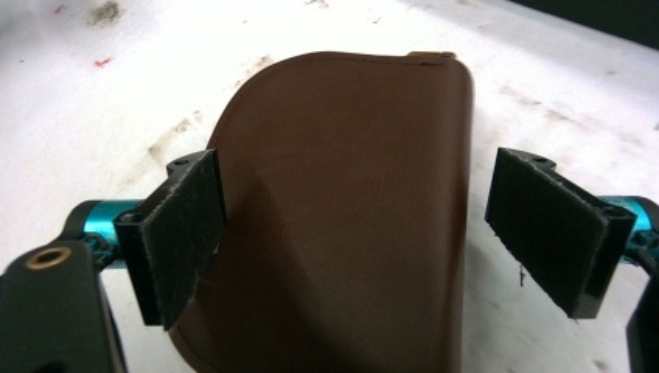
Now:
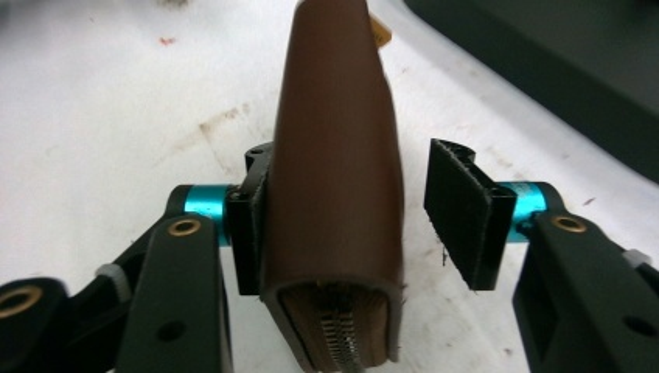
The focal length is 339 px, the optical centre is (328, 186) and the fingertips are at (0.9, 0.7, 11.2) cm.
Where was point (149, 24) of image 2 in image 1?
[82, 48]
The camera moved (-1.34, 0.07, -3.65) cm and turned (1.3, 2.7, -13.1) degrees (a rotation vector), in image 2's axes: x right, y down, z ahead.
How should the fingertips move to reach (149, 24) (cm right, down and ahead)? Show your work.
Same point in image 1: (82, 48)
Lens distortion: small
Corrected for the turn = (82, 48) rotated by (-1.3, -2.7, 13.1) degrees = (98, -3)
Parallax in x = 98 − 149 = -51 px
Pixels from centre = 98 − 328 = -230 px
Depth = (focal length × move right − pixels from centre × move ahead) ÷ parallax = (339 × (-1.34) − (-230) × (-3.65)) ÷ (-51) = (-454.26 − 839.5) ÷ (-51) = -1293.76 ÷ (-51) = 25.4 cm
Right of the camera ≈ -13.6 cm
Down from the camera ≈ -12.2 cm
Offset = (right, down, depth) − fingertips = (-13.6, -12.2, 25.4) − (0.9, 0.7, 11.2) = (-14.5, -12.9, 14.2) cm
If I closed now, would that point be between the fingertips? no
